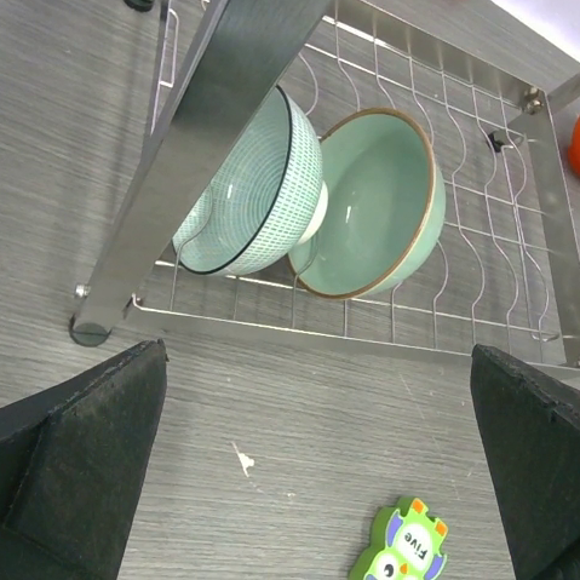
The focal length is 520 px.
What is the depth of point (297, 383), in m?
0.37
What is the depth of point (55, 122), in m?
0.34
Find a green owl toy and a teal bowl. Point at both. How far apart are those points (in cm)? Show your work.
Green owl toy: at (402, 556), depth ≈ 34.7 cm
Teal bowl: at (369, 246), depth ≈ 31.9 cm
Difference across the image ≈ 20.5 cm
Depth difference = 34.7 - 31.9 = 2.8 cm
Distance = √(difference across the image² + depth difference²) = √(20.5² + 2.8²) = 20.7 cm
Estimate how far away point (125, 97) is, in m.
0.37
